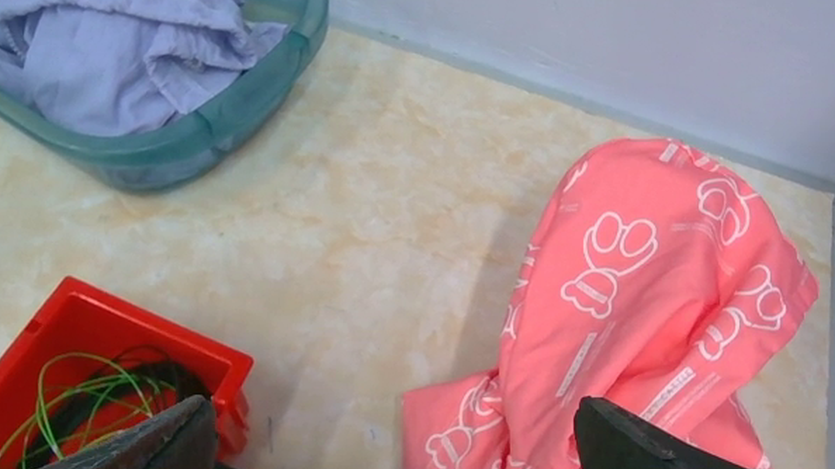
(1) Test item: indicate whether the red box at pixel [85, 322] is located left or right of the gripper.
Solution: Compared with the jaws, the red box at pixel [85, 322] is off to the left.
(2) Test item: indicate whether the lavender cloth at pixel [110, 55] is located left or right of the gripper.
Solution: Compared with the jaws, the lavender cloth at pixel [110, 55] is off to the left.
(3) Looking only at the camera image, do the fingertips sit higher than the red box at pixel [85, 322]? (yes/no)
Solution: No.
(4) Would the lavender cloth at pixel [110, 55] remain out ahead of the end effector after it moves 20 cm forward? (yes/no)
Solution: yes
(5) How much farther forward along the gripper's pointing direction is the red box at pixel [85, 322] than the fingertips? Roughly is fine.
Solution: Moving straight along its axis, the tool tip reaches the level of the red box at pixel [85, 322] after 6 in.
